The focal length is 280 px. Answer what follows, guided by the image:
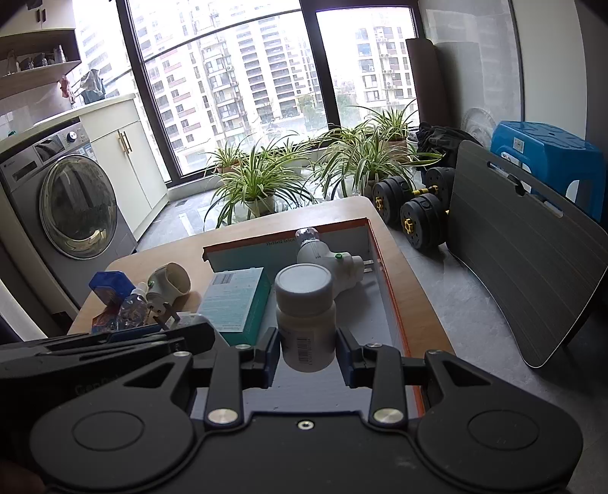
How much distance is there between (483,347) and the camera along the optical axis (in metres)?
0.587

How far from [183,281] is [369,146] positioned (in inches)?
40.39

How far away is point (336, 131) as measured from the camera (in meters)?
1.706

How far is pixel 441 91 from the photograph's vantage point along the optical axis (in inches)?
49.22

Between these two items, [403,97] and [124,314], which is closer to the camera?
[124,314]

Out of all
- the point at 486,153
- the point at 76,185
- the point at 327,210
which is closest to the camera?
the point at 327,210

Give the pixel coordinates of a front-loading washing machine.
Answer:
(72, 205)

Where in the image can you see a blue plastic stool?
(547, 152)

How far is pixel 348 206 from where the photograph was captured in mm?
476

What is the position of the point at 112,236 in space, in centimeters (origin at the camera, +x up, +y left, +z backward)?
(14.1, 91.6, -111.9)

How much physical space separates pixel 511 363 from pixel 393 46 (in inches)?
72.70

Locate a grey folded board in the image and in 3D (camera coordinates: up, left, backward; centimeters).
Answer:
(524, 250), at (3.5, -50.1, -50.9)

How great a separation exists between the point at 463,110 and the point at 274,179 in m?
1.105

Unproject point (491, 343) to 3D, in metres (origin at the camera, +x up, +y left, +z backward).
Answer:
(-0.195, -0.469, -0.584)

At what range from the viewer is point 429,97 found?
1278mm

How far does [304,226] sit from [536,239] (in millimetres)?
503

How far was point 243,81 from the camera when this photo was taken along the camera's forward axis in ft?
4.949

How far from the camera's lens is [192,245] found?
1.600 ft

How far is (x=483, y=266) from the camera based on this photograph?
0.685 metres

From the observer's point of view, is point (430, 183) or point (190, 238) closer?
point (190, 238)
